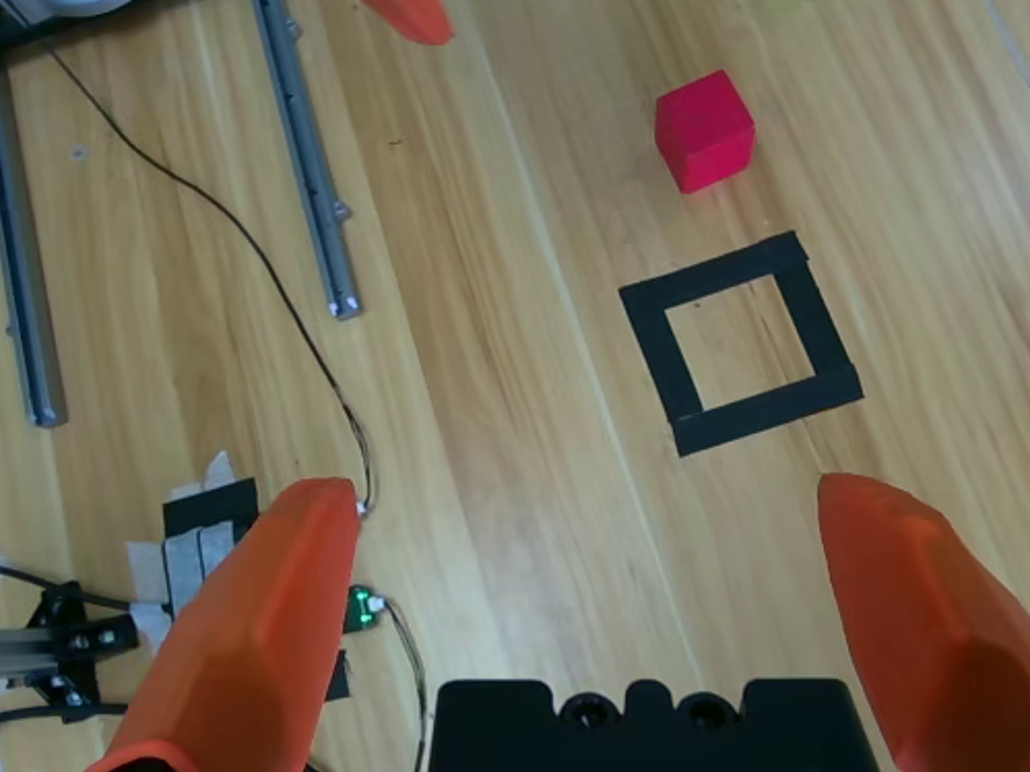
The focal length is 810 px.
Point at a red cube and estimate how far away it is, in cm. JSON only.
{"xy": [702, 122], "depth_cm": 42.3}
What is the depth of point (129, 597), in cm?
44.8
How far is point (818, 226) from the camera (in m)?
0.45
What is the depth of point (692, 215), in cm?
45.6
